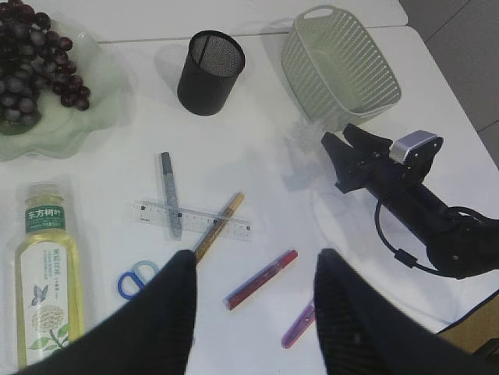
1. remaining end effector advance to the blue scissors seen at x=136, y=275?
0.307 meters forward.
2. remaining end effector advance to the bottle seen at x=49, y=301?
0.219 meters forward.
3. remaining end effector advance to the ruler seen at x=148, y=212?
0.360 meters forward.
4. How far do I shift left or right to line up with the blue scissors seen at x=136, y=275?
I'd say 0.149 meters left.
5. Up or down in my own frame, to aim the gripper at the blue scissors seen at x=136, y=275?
Move the gripper down.
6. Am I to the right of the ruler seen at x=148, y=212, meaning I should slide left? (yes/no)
yes
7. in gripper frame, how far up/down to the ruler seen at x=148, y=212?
Shift 0.161 meters down.
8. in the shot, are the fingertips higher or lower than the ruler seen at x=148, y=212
In the shot, the fingertips appear lower than the ruler seen at x=148, y=212.
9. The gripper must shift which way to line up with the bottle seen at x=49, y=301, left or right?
Looks like left.
